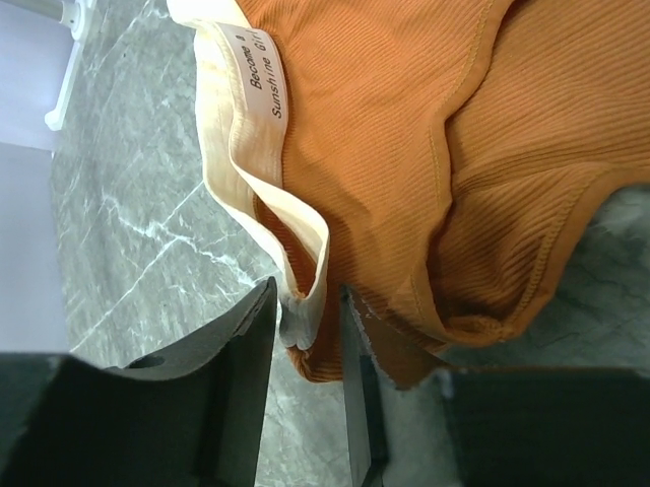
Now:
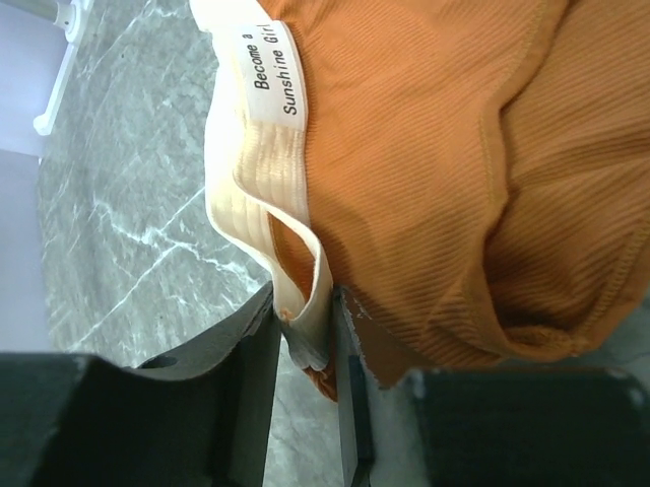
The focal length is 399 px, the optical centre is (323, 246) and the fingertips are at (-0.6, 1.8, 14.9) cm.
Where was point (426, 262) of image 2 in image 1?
[388, 258]
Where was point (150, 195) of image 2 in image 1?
[153, 191]
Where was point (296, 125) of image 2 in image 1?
[280, 128]
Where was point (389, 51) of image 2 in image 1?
[357, 62]
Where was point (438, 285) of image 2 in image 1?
[395, 279]
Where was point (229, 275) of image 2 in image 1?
[222, 267]
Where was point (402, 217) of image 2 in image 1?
[371, 217]
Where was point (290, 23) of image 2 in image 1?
[273, 33]
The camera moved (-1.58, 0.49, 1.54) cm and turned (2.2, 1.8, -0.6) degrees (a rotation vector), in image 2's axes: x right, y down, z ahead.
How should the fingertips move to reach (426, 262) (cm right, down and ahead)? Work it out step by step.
Match in image 1: (388, 258)
Lens distortion: small
Without the rotation = (388, 258) rotated by (-2.2, -1.8, 0.6) degrees = (375, 274)
Shift in x = 375 − 426 = -51 px
Pixels from centre = 375 − 323 = 52 px
Depth = (focal length × move right − pixels from centre × move ahead) ÷ shift = (399 × (-1.58) − 52 × 1.54) ÷ (-51) = (-630.42 − 80.08) ÷ (-51) = -710.5 ÷ (-51) = 13.9 cm
Right of the camera = (x − centre x) × depth ÷ focal length = (426 − 323) × 13.9 ÷ 399 = 3.6 cm
Down from the camera = (y − centre y) × depth ÷ focal length = (262 − 246) × 13.9 ÷ 399 = 0.6 cm
From the fingertips = (right, down, depth) − fingertips = (3.6, 0.6, 13.9) − (-0.6, 1.8, 14.9) = (4.2, -1.2, -1.0) cm
Between the fingers? maybe
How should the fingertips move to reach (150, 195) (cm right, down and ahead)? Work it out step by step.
Match in image 1: (153, 191)
Lens distortion: small
Without the rotation = (153, 191) rotated by (-2.2, -1.8, 0.6) degrees = (139, 204)
Shift in x = 139 − 150 = -11 px
Pixels from centre = 139 − 323 = -184 px
Depth = (focal length × move right − pixels from centre × move ahead) ÷ shift = (399 × (-1.58) − (-184) × 1.54) ÷ (-11) = (-630.42 − (-283.36)) ÷ (-11) = -347.06 ÷ (-11) = 31.6 cm
Right of the camera = (x − centre x) × depth ÷ focal length = (150 − 323) × 31.6 ÷ 399 = -13.7 cm
Down from the camera = (y − centre y) × depth ÷ focal length = (195 − 246) × 31.6 ÷ 399 = -4.0 cm
From the fingertips = (right, down, depth) − fingertips = (-13.7, -4.0, 31.6) − (-0.6, 1.8, 14.9) = (-13.1, -5.8, 16.7) cm
Between the fingers? no
